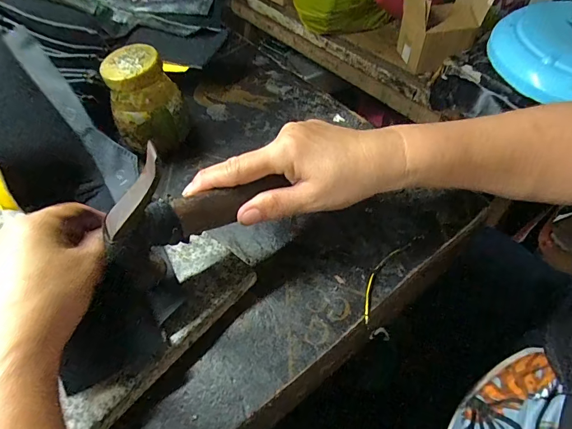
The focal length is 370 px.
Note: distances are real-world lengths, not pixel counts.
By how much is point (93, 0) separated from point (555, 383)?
0.670 meters

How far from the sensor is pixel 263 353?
0.877 ft

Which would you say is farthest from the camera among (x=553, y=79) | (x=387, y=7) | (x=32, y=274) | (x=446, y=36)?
(x=387, y=7)

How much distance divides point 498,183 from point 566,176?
49 mm

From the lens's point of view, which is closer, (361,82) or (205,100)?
(205,100)

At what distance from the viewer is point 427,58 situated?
94.1cm

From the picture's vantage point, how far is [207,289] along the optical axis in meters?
0.280

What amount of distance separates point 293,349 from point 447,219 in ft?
0.580

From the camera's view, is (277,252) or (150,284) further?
(277,252)

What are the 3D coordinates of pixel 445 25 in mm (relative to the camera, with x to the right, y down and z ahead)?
(361, -428, 841)

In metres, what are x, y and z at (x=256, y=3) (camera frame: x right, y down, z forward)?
(-0.100, -0.723, 1.272)

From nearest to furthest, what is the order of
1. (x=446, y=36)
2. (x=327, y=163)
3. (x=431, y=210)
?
(x=327, y=163) → (x=431, y=210) → (x=446, y=36)

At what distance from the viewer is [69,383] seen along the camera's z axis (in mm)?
233

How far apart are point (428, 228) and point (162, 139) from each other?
0.268 meters

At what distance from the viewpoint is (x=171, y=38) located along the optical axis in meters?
0.458

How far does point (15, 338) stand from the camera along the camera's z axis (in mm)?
179

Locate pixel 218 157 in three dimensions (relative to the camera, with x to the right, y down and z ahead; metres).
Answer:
(-0.073, -0.061, 0.398)

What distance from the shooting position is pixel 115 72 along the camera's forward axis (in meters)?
0.333

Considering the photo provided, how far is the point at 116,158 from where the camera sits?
1.041ft

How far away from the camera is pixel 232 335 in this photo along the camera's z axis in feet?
0.906

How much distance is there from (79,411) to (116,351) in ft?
0.127

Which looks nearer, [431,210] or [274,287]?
[274,287]

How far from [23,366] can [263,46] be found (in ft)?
4.629
